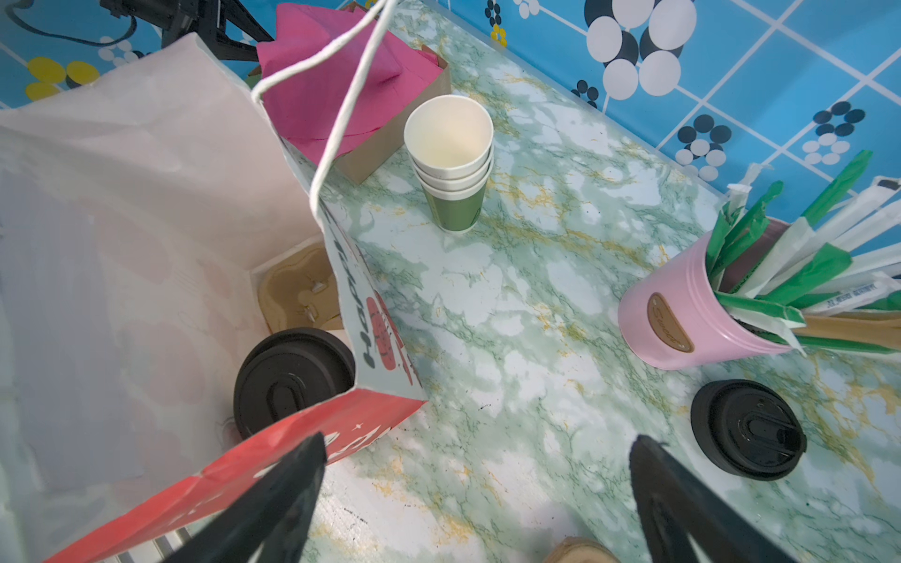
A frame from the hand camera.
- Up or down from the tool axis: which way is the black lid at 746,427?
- down
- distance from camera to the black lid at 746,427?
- 0.314 metres
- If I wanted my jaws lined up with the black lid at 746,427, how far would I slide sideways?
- right 0.276 metres
